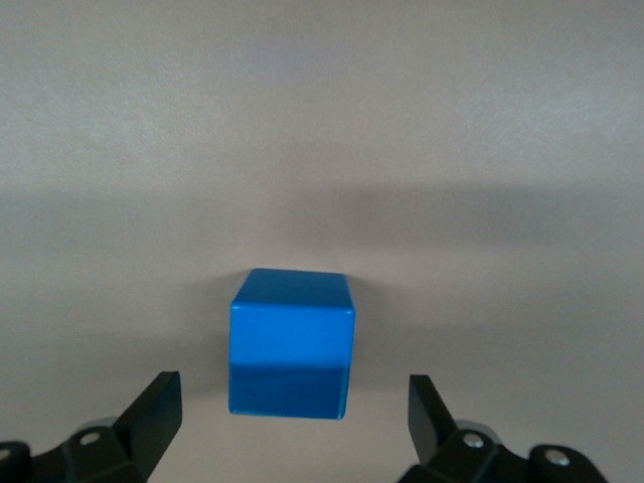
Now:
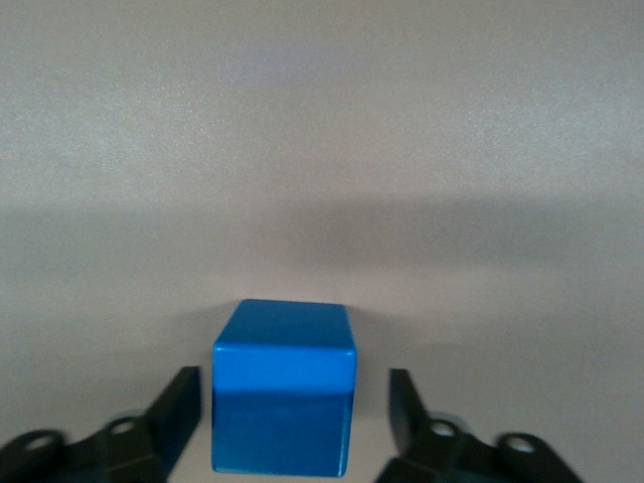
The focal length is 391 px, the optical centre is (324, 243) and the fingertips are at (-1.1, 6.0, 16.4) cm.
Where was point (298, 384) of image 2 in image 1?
[304, 338]
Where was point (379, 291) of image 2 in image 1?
[376, 262]
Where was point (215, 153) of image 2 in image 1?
[229, 135]
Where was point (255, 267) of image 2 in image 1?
[264, 239]
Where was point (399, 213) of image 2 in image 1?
[395, 192]
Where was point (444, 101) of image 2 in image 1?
[437, 89]
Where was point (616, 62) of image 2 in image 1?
[594, 54]
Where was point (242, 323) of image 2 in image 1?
[254, 287]
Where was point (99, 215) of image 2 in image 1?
[123, 192]
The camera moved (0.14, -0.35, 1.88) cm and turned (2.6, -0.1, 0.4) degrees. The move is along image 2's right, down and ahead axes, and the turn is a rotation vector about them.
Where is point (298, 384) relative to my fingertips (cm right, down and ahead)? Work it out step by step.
In image 1: (304, 338)
Lens distortion: small
Corrected for the turn = (304, 338) rotated by (-2.6, 0.1, -0.4) degrees = (305, 357)
Disparity in y = 357 - 384 = -27 px
Pixels from centre = 357 - 243 = 114 px
Depth = (focal length * move down - pixels from centre * move ahead) / disparity = (391 * (-0.35) - 114 * 1.88) / (-27) = (-136.85 - 214.32) / (-27) = -351.17 / (-27) = 13.0 cm
Right of the camera = (x - centre x) * depth / focal length = (298 - 324) * 13.0 / 391 = -0.9 cm
Down from the camera = (y - centre y) * depth / focal length = (384 - 243) * 13.0 / 391 = 4.7 cm
From the fingertips = (right, down, depth) - fingertips = (-0.9, 4.7, 13.0) - (-1.1, 6.0, 16.4) = (0.2, -1.3, -3.4) cm
If I closed now, would that point be between the fingertips? maybe
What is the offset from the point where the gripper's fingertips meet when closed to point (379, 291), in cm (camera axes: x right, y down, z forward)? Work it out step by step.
In image 1: (376, 262)
Lens distortion: small
Corrected for the turn = (376, 262) rotated by (-2.6, 0.1, -0.4) degrees = (377, 279)
Disparity in y = 279 - 291 = -12 px
Pixels from centre = 279 - 243 = 36 px
Depth = (focal length * move down - pixels from centre * move ahead) / disparity = (391 * (-0.35) - 36 * 1.88) / (-12) = (-136.85 - 67.68) / (-12) = -204.53 / (-12) = 17.0 cm
Right of the camera = (x - centre x) * depth / focal length = (379 - 324) * 17.0 / 391 = 2.4 cm
Down from the camera = (y - centre y) * depth / focal length = (291 - 243) * 17.0 / 391 = 2.1 cm
From the fingertips = (right, down, depth) - fingertips = (2.4, 2.1, 17.0) - (-1.1, 6.0, 16.4) = (3.5, -3.9, 0.6) cm
If I closed now, would that point be between the fingertips? no
